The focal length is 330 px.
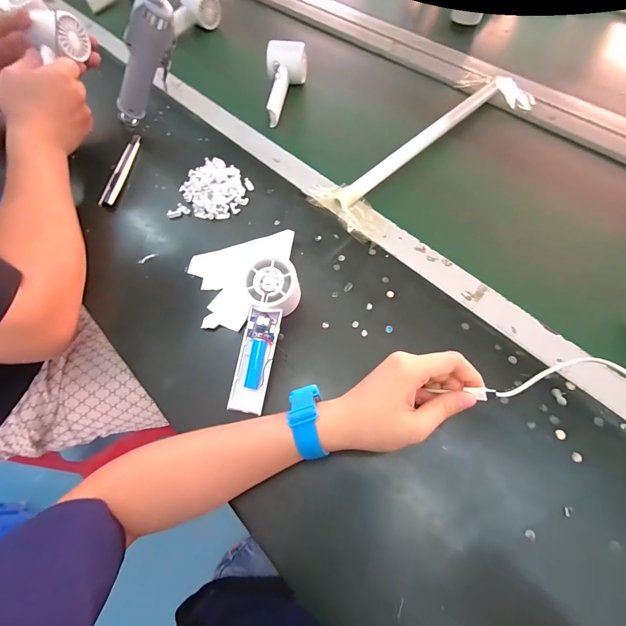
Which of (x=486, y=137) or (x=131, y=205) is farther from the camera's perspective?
(x=486, y=137)

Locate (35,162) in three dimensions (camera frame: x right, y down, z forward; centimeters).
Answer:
(-34.5, -18.7, 40.8)

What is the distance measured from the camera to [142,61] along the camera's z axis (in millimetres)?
415

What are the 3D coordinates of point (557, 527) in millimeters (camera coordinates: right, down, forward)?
(202, 177, 271)

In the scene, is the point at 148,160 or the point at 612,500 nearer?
the point at 612,500

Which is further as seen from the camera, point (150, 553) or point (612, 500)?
point (150, 553)

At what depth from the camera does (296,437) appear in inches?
10.14

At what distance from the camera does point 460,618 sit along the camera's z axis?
0.838ft

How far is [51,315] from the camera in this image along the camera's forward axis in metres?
0.35

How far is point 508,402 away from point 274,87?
54.4 centimetres

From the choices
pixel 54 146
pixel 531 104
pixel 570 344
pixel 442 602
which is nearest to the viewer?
pixel 442 602

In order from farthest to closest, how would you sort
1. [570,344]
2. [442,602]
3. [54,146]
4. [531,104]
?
[531,104] → [54,146] → [570,344] → [442,602]

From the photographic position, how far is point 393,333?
353 millimetres

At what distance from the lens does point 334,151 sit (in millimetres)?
807

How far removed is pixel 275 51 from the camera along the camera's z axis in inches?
20.91

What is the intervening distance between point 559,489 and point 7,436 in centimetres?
72.4

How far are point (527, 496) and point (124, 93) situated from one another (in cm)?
66.4

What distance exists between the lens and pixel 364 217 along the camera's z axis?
0.42 m

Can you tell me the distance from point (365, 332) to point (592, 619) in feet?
0.94

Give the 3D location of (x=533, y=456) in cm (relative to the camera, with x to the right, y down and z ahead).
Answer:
(19.7, 12.8, 29.3)

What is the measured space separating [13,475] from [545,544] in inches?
57.33

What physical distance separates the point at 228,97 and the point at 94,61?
344 mm

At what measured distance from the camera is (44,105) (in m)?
0.41
